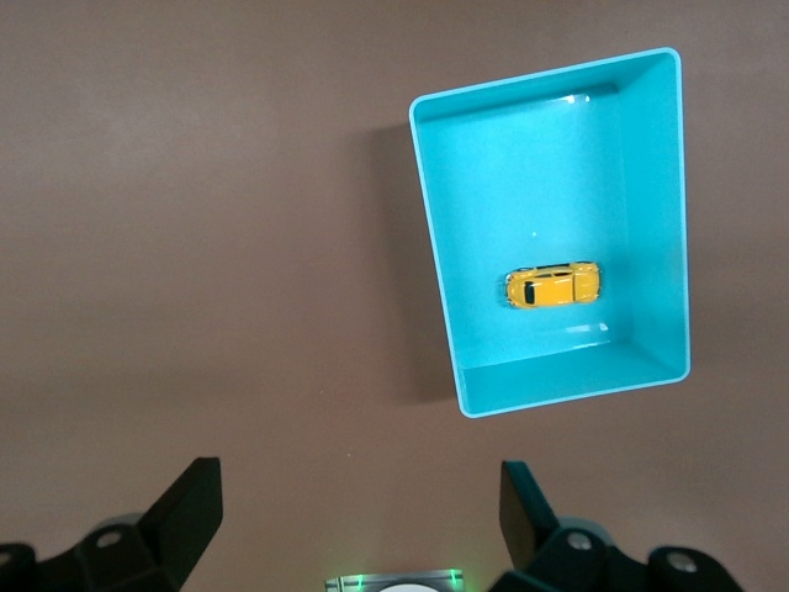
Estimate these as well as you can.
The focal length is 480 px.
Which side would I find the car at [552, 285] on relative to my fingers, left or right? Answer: Right
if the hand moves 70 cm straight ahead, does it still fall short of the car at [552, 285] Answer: No
